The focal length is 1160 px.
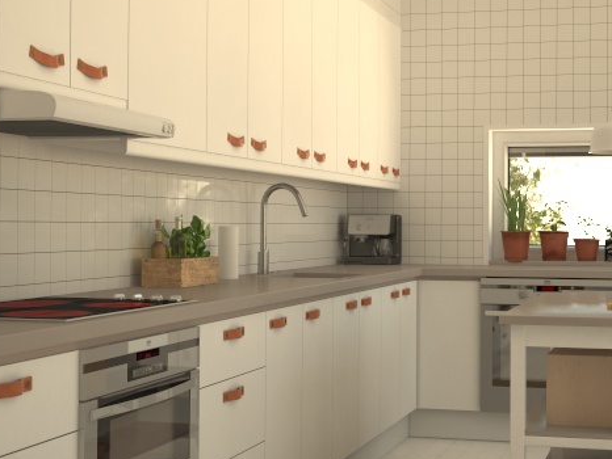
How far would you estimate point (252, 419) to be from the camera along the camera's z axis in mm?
3895

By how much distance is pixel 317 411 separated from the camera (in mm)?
4578

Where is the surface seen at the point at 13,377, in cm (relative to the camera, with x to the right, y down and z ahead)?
(-62, 31, 252)

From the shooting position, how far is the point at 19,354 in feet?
8.39

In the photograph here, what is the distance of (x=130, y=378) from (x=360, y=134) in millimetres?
3214

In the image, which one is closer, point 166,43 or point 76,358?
point 76,358

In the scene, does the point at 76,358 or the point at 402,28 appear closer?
the point at 76,358

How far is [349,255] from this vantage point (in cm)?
686

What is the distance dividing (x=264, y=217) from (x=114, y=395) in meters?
2.50

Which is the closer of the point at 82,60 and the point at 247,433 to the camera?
the point at 82,60

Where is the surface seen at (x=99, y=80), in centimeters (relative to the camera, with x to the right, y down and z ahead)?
(-58, -42, 333)

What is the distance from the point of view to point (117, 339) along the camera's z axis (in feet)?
9.81

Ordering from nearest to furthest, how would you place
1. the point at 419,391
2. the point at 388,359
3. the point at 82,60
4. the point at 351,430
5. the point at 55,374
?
the point at 55,374, the point at 82,60, the point at 351,430, the point at 388,359, the point at 419,391

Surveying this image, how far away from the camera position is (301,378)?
439 cm

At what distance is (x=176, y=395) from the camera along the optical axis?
328 centimetres

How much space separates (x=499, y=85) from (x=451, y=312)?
1412 millimetres

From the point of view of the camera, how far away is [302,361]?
4398mm

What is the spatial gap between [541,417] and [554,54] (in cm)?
307

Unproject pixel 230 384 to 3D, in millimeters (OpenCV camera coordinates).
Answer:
(-235, 489, 3700)

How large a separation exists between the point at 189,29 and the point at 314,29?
141cm

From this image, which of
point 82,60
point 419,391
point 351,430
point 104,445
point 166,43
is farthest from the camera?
point 419,391

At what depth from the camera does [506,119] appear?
22.0 ft

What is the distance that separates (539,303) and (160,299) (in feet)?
5.33
